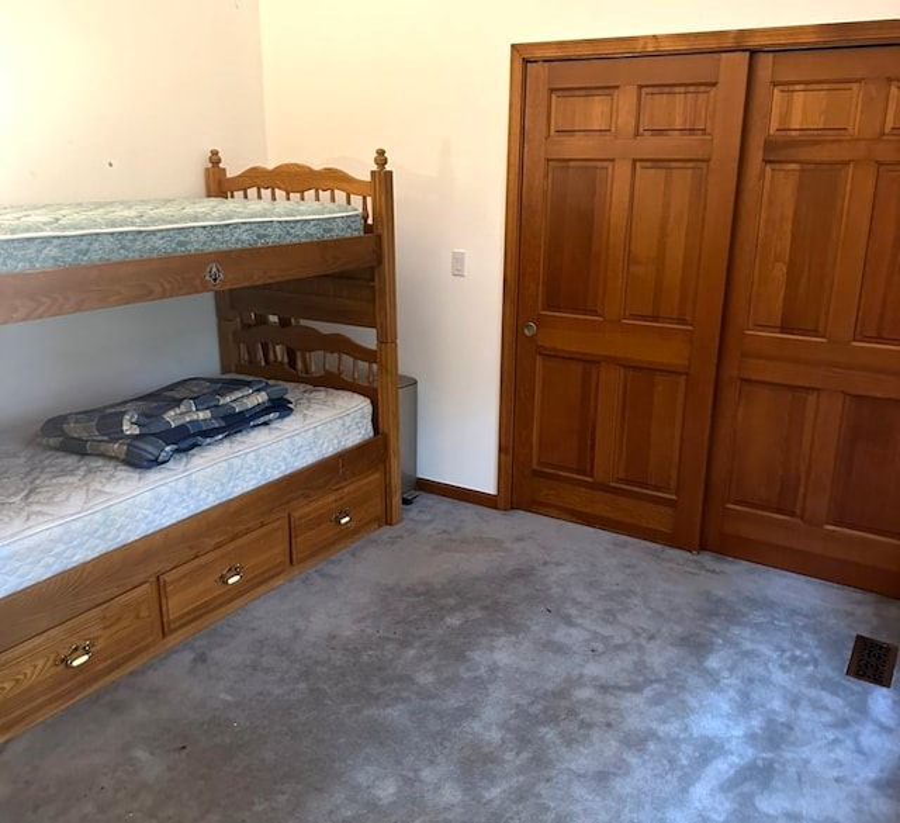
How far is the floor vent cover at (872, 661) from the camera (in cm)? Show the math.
Edges: (850, 655), (895, 667)
True size ≈ 14.5 cm
Apparent size = sqrt((895 - 850)^2 + (667 - 655)^2) = 47 px
Focal length ≈ 830 px
Depth = focal length * true size / apparent size = 830 * 14.5 / 47 = 256.1 cm
